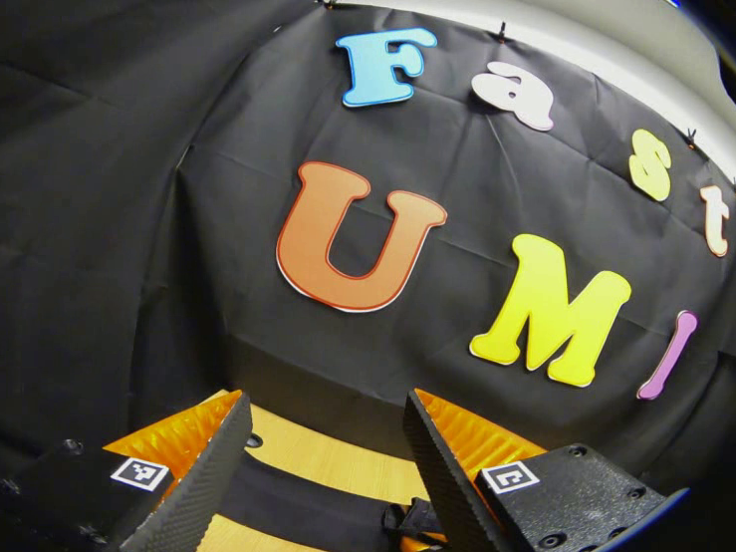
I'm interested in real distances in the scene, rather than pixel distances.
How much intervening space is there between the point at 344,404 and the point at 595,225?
689 mm

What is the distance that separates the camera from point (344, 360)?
60.2cm

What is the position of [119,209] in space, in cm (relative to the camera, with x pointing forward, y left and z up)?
(49.5, 50.8, 15.4)

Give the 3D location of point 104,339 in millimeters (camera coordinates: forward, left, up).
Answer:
(514, 578, -166)

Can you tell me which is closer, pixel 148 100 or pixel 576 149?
pixel 148 100

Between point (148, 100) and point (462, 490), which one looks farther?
point (148, 100)

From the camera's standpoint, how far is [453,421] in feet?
0.360

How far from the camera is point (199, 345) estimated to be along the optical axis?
0.643 meters

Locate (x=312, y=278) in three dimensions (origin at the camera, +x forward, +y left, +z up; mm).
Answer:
(594, 105, -6)

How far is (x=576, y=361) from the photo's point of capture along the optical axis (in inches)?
22.36

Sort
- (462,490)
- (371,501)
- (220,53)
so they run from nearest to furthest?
(462,490) → (371,501) → (220,53)

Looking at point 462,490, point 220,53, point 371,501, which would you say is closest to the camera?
point 462,490

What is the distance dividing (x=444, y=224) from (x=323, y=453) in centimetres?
57.7

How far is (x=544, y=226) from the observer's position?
56.9 centimetres

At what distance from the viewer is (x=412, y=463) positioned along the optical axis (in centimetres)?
63.4

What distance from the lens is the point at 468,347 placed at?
0.586 meters

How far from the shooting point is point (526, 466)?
2.62 inches

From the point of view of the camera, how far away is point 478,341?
1.908 ft

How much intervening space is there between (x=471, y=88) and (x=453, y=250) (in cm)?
43.6

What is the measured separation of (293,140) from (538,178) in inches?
20.46

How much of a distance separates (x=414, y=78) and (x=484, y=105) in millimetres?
170

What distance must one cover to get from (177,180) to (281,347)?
478 millimetres

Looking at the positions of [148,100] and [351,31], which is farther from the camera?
[351,31]
